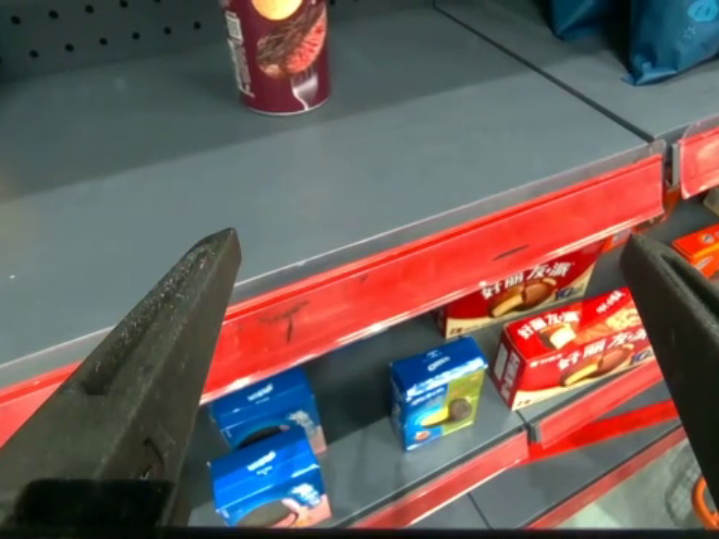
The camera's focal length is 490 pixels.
Now determine: the spot at (x=252, y=346) or the spot at (x=376, y=169), which is farther from the camera? Reply in plain English.
Depth comparison of the spot at (x=252, y=346) and the spot at (x=376, y=169): the farther is the spot at (x=376, y=169).

Now determine: the spot at (x=396, y=396) or the can seen at (x=276, y=51), which is farther from the camera? Reply in plain English.
Depth comparison of the spot at (x=396, y=396) and the can seen at (x=276, y=51): the farther is the spot at (x=396, y=396).

Now determine: the spot at (x=282, y=313) or the spot at (x=202, y=135), which is farther from the camera? Reply in plain English.
Depth comparison of the spot at (x=282, y=313) and the spot at (x=202, y=135): the farther is the spot at (x=202, y=135).

Now determine: the spot at (x=522, y=330) or the spot at (x=309, y=96), which is farther from the camera? Reply in plain English.
Depth comparison of the spot at (x=522, y=330) and the spot at (x=309, y=96): the farther is the spot at (x=522, y=330).

The can seen at (x=276, y=51) is how far from the spot at (x=396, y=396)? Reply in plain English.
The 3D distance between the spot at (x=396, y=396) and the can seen at (x=276, y=51) comes to 345mm.

